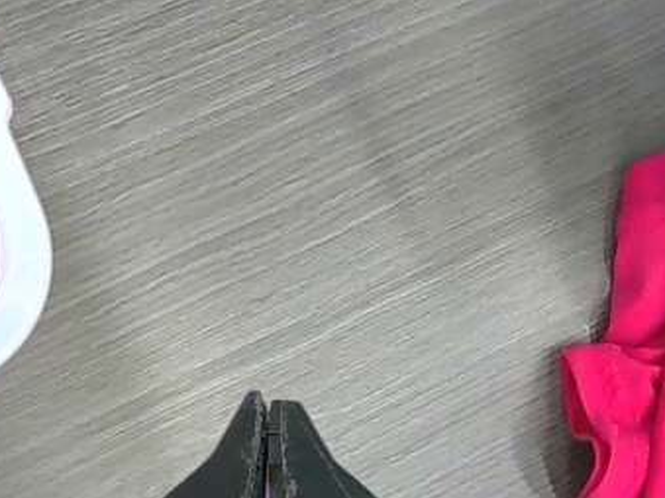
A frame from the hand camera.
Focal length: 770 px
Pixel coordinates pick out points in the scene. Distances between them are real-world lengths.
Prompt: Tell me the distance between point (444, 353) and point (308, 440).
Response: Around 0.228 m, point to point.

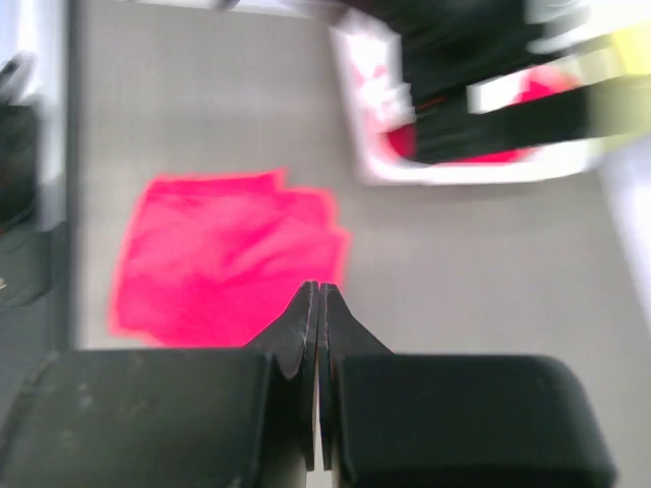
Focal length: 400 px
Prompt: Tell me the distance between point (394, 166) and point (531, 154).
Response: Around 0.206 m, point to point.

